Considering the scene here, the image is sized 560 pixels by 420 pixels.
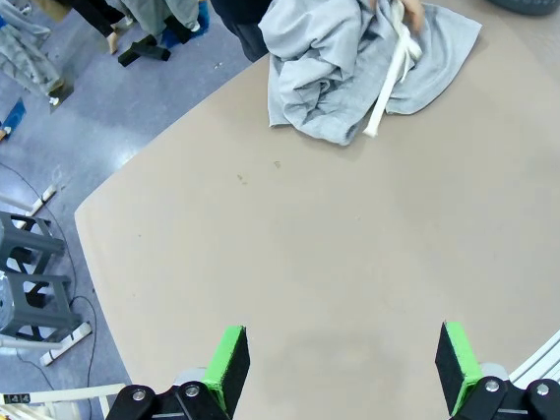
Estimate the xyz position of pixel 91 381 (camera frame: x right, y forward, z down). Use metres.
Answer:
(-0.959, 1.484, 0.869)

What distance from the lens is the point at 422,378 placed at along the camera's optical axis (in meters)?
0.35

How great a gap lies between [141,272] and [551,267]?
1.865ft

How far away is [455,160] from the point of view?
1.347 ft

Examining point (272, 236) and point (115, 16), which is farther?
point (115, 16)

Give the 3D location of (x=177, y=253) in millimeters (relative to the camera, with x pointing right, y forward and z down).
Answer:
(-149, 501, 63)

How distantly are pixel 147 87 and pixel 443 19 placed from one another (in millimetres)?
1802

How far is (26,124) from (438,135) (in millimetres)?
2994

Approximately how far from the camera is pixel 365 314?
1.305 feet

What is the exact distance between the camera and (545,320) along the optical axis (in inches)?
12.72

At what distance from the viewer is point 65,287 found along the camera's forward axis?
1.69 m

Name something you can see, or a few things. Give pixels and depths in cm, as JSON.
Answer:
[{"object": "pants", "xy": [347, 71], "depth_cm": 43.4}]

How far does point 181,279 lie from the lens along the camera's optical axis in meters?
0.49

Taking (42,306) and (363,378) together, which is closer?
(363,378)

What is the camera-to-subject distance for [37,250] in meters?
1.63

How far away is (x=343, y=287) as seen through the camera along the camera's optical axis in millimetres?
415

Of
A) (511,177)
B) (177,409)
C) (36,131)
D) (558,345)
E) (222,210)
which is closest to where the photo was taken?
(177,409)

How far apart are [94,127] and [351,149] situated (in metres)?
1.98
